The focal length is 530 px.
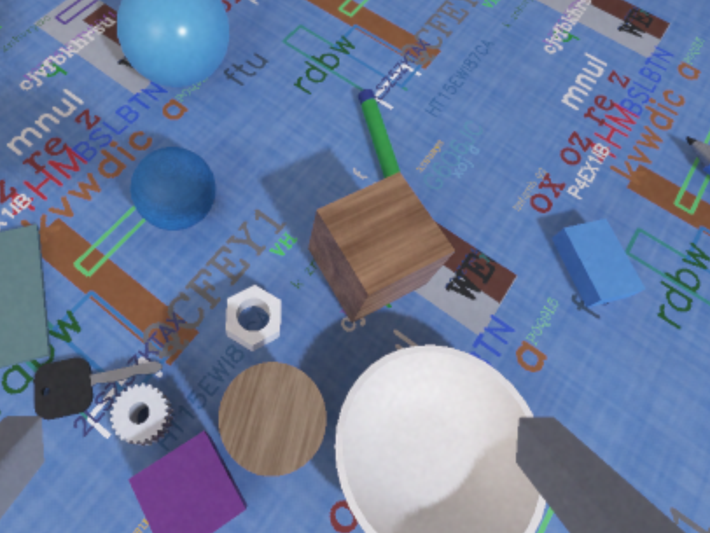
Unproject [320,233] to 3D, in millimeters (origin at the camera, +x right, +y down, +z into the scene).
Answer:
(-17, -17, 250)

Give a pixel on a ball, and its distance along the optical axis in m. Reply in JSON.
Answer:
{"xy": [174, 187], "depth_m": 0.238}

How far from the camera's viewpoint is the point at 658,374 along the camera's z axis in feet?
0.953

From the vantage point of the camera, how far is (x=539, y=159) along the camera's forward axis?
32.8cm

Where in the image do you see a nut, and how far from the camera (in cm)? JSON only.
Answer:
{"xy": [249, 301], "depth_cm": 25.7}

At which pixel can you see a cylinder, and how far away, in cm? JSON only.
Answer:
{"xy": [271, 418], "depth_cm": 19.7}

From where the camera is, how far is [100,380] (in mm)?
238

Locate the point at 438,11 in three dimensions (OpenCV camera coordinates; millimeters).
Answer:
(56, -177, 362)

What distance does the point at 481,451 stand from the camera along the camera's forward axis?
0.256 m

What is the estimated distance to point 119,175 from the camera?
0.913 ft

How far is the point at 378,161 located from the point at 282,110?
0.066 m

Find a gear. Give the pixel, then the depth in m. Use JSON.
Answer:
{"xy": [132, 411], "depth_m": 0.227}

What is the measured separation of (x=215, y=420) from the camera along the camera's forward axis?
0.801ft

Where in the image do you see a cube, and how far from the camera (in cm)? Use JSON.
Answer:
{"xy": [187, 495], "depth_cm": 20.2}

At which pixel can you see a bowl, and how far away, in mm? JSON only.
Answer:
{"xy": [438, 462], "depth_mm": 252}

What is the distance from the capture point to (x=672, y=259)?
1.041 ft

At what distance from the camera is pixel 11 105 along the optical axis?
0.282 metres
